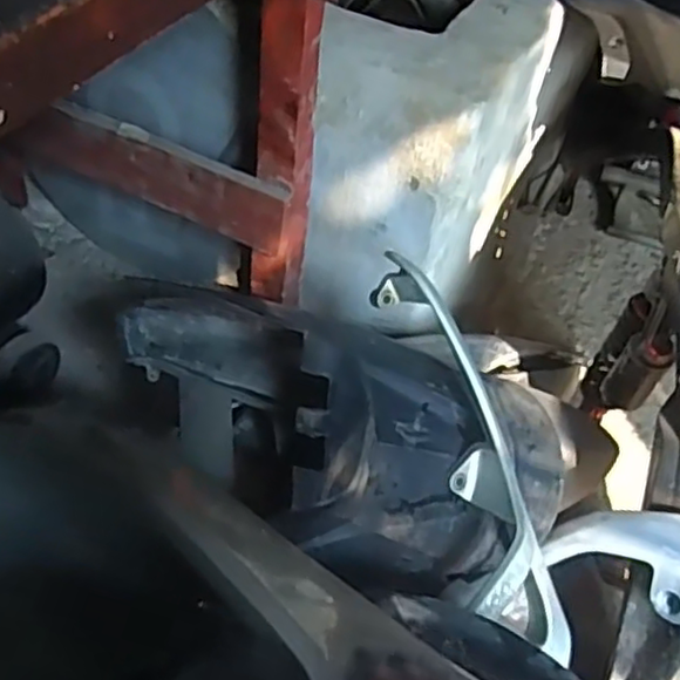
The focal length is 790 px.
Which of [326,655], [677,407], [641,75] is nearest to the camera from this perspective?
[326,655]

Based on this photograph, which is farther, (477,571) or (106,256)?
(106,256)

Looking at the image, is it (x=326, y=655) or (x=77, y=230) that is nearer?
(x=326, y=655)

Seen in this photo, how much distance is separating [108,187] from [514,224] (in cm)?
64.4

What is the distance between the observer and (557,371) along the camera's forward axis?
1110 mm

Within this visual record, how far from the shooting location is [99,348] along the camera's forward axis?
43.22 inches

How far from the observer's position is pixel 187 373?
80.0cm

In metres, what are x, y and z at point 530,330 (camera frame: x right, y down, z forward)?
(0.292, -0.015, 1.215)

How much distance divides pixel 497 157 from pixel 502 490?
1.389 ft

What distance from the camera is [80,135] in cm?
98.8

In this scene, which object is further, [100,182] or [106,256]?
[106,256]

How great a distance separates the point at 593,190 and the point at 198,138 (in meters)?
0.761

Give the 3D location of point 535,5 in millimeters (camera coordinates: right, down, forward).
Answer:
(228, -391, 923)

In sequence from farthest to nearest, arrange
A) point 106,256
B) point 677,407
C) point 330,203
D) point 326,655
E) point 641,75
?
point 106,256 → point 330,203 → point 641,75 → point 677,407 → point 326,655

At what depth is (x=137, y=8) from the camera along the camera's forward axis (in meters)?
0.496

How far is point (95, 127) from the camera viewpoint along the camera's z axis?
0.959 meters

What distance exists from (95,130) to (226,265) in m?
0.250

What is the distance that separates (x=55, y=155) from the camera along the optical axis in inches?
41.50

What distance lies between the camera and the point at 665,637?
79.8 centimetres

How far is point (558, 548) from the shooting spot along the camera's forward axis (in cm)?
80.9

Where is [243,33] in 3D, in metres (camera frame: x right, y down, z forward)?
(-0.107, -0.341, 0.875)

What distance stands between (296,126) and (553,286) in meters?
0.604

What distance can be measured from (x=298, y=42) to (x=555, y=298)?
0.669 m
